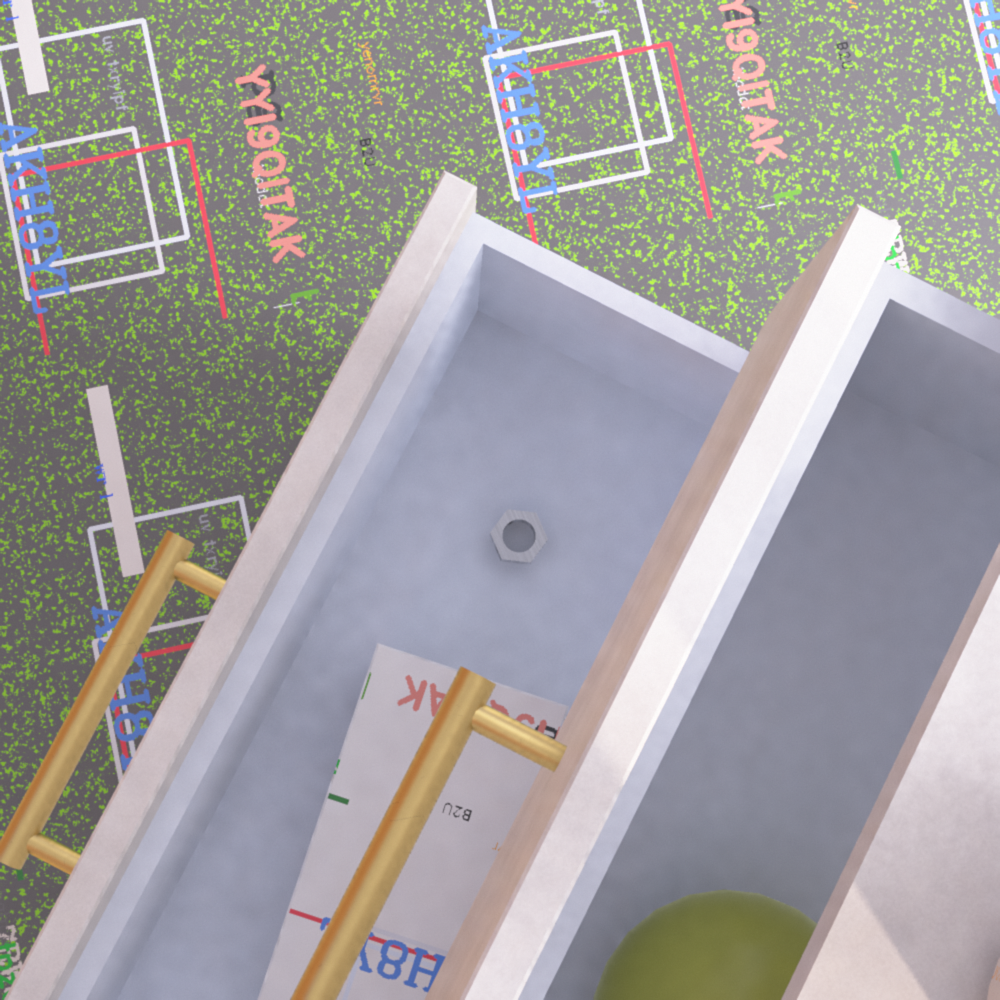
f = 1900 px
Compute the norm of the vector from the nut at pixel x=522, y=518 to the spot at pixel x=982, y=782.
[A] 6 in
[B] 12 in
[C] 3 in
B
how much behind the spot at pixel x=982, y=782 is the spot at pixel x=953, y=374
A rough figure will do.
4 in
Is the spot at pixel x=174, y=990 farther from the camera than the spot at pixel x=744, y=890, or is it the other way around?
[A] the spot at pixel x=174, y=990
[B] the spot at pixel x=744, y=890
A
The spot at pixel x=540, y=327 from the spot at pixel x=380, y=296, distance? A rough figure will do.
5 in
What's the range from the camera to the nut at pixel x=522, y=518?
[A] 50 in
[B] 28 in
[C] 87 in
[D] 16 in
B
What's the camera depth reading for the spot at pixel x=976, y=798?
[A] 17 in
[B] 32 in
A
